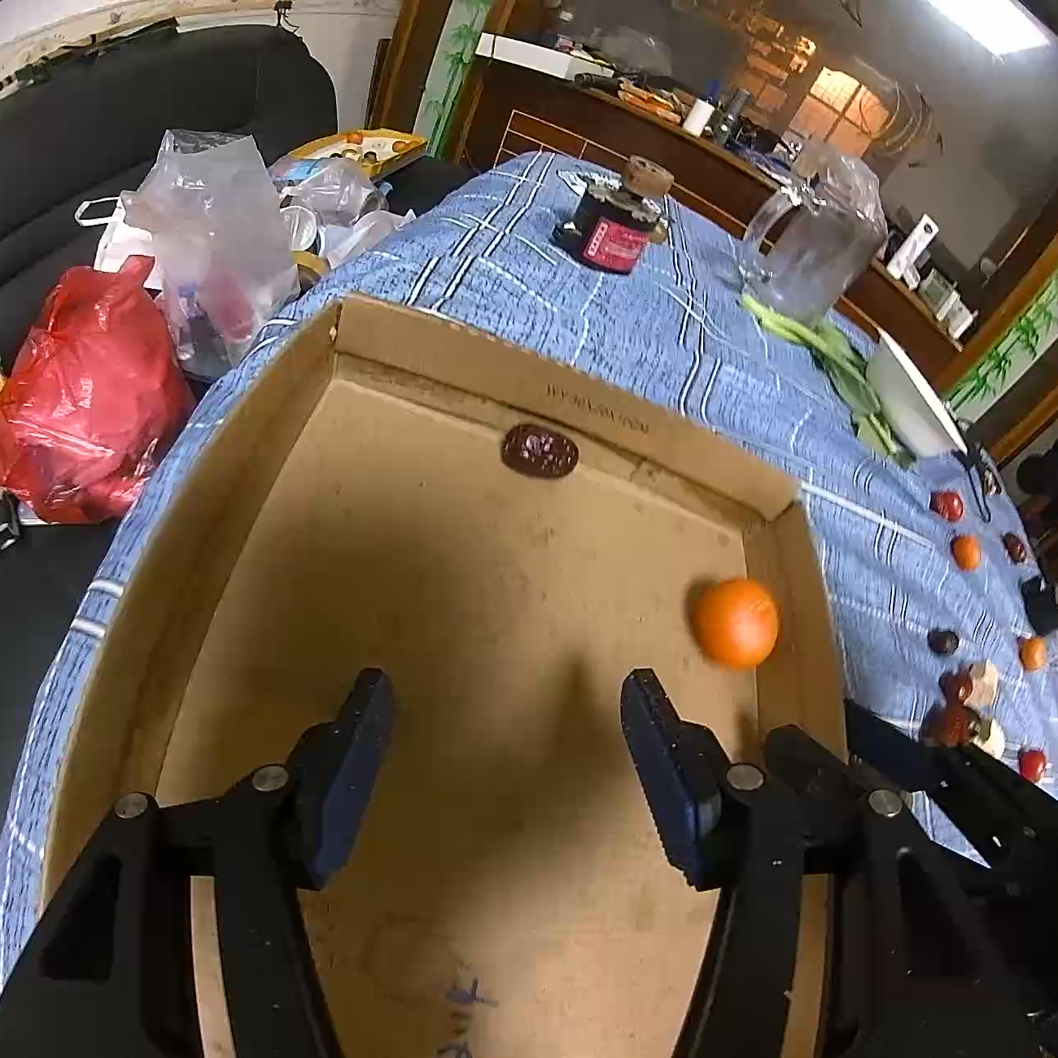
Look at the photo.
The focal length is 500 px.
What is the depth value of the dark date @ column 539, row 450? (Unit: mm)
approx. 179mm
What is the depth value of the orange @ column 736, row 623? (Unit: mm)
approx. 162mm
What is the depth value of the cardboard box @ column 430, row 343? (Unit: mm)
approx. 162mm
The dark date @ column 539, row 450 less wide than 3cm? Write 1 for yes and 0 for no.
1
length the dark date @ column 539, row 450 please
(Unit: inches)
approx. 1.2in
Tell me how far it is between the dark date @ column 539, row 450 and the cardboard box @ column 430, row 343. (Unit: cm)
approx. 5.5cm
